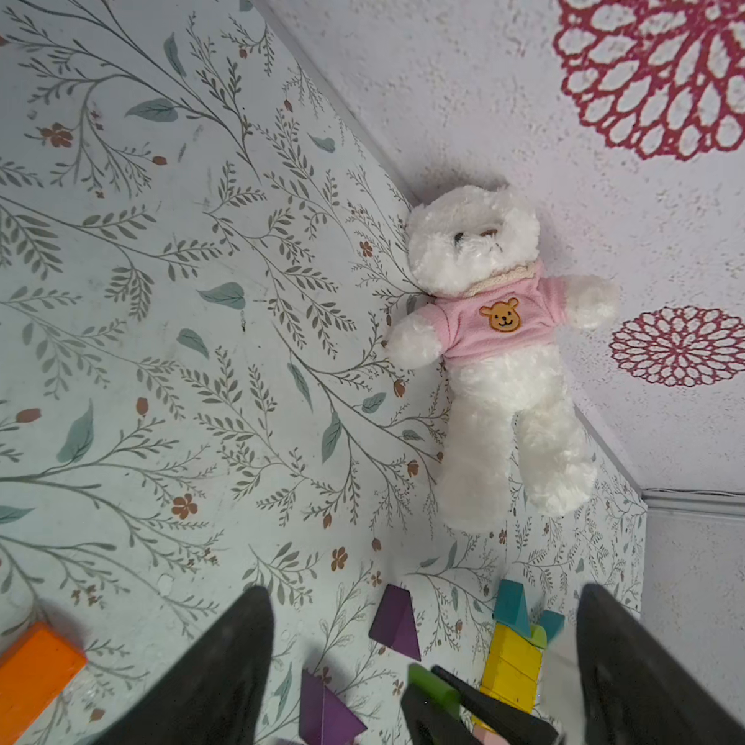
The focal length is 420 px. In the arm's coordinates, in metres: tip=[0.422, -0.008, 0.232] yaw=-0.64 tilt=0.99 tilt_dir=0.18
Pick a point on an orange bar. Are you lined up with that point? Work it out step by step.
Orange bar: at (7, 699)
Spot straight below the gripper: (159, 512)
Offset right in the picture ≈ -0.055 m
Offset up in the picture ≈ -0.071 m
Picture right, in the arm's axes = (cos(yaw), sin(yaw)) = (cos(-0.64), sin(-0.64)) = (0.802, -0.597)
Picture up, in the arm's axes = (-sin(yaw), cos(yaw)) = (0.597, 0.802)
Move = offset right × picture right + offset up × picture up = -0.055 × (0.802, -0.597) + (-0.071) × (0.597, 0.802) = (-0.086, -0.024) m
Goal = tip + move = (0.422, -0.008) + (-0.086, -0.024) = (0.336, -0.032) m
Distance to move = √((-0.086)² + (-0.024)²) = 0.089 m
Lined up (within 0.02 m)? 0.089 ≥ 0.02, so no
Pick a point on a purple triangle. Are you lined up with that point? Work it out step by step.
Purple triangle: at (392, 629)
Spot straight below the gripper: (159, 512)
Offset right in the picture ≈ 0.167 m
Offset up in the picture ≈ -0.099 m
Picture right, in the arm's axes = (cos(yaw), sin(yaw)) = (cos(-0.64), sin(-0.64)) = (0.802, -0.597)
Picture up, in the arm's axes = (-sin(yaw), cos(yaw)) = (0.597, 0.802)
Move = offset right × picture right + offset up × picture up = 0.167 × (0.802, -0.597) + (-0.099) × (0.597, 0.802) = (0.075, -0.179) m
Goal = tip + move = (0.422, -0.008) + (0.075, -0.179) = (0.497, -0.187) m
Distance to move = √(0.075² + (-0.179)²) = 0.194 m
Lined up (within 0.02 m)? 0.194 ≥ 0.02, so no
